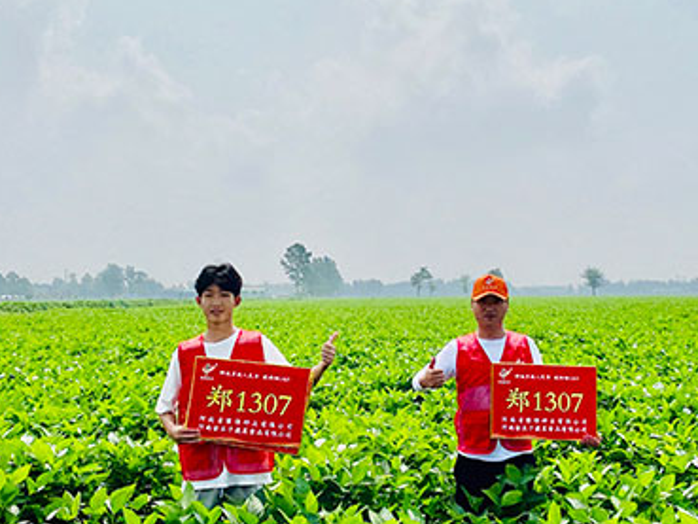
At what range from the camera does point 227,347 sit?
3.41 m

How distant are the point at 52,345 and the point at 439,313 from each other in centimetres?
1550

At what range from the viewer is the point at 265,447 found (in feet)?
10.1

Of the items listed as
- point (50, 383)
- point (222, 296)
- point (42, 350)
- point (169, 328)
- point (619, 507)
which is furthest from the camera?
point (169, 328)

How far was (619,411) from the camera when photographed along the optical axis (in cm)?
523

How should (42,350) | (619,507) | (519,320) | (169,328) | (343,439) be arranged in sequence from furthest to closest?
(519,320) → (169,328) → (42,350) → (343,439) → (619,507)

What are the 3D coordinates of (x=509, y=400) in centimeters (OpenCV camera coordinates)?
(78, 67, 323)

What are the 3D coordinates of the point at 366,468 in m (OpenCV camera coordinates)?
(0.09, 1.06, 3.46)

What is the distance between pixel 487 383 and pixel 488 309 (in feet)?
1.27

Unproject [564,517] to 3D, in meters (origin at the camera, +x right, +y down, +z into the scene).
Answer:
(0.97, 1.15, 2.99)

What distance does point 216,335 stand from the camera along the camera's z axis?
11.3 feet

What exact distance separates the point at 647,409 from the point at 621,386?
130 cm

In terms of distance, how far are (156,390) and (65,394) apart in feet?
2.74

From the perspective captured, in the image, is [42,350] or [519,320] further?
[519,320]

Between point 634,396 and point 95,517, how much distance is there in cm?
474

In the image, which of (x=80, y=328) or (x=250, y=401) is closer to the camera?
(x=250, y=401)

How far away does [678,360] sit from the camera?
29.2 feet

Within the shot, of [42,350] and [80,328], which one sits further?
[80,328]

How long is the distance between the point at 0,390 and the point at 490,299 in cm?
622

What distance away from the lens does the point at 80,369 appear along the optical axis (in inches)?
324

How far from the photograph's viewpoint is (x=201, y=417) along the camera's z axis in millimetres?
3021

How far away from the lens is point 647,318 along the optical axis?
18.8 meters

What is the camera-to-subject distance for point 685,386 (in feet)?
20.0
